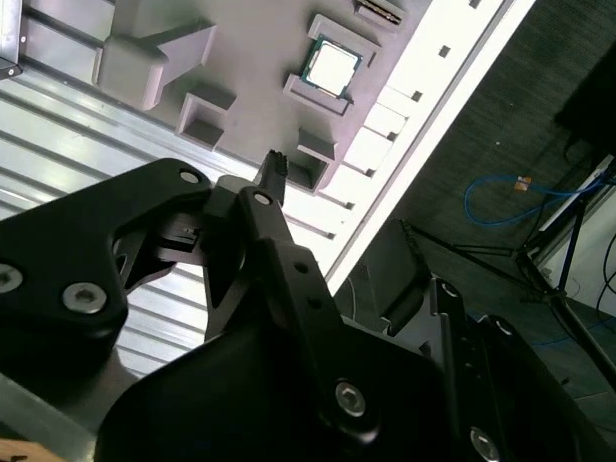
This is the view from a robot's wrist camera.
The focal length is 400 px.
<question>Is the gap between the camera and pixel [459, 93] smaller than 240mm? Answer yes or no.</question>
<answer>no</answer>
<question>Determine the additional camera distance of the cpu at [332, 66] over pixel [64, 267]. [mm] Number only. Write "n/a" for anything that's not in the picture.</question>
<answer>242</answer>
